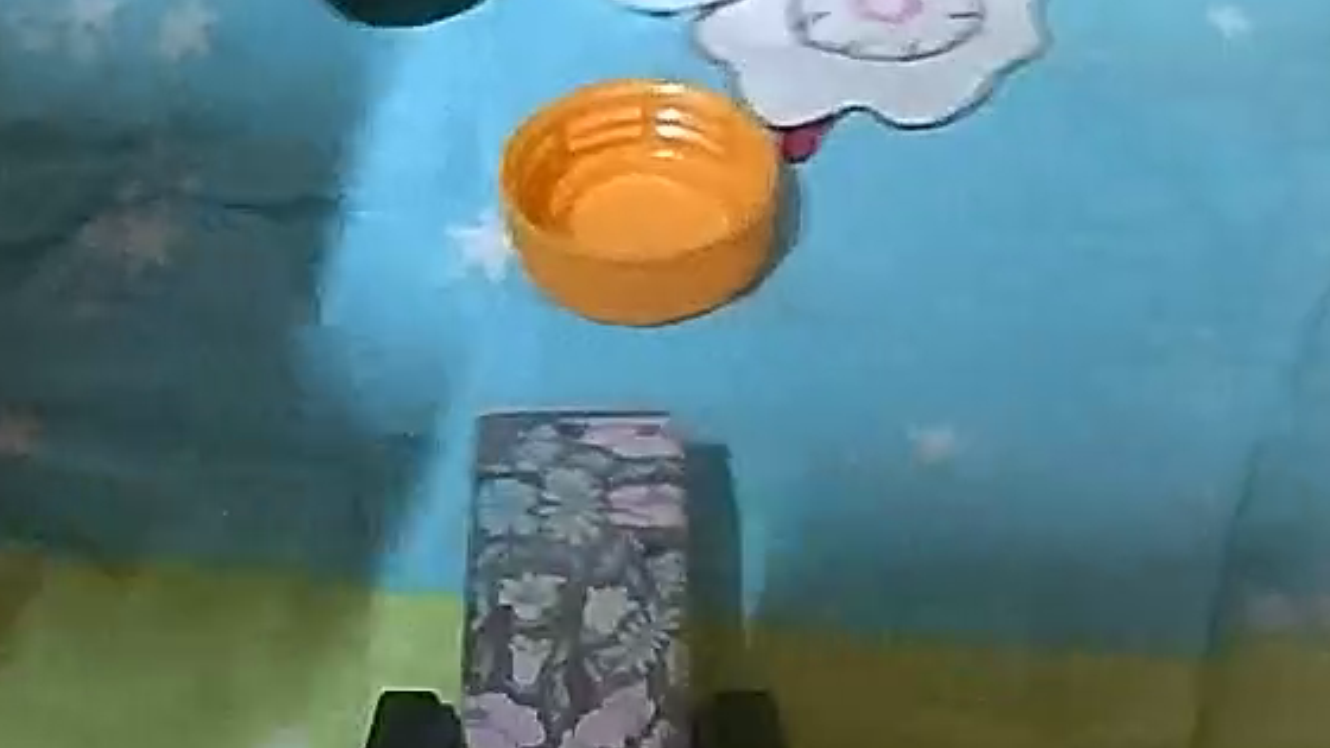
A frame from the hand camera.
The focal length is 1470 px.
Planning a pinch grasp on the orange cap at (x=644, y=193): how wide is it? 3 cm
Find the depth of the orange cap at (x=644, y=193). 17 cm
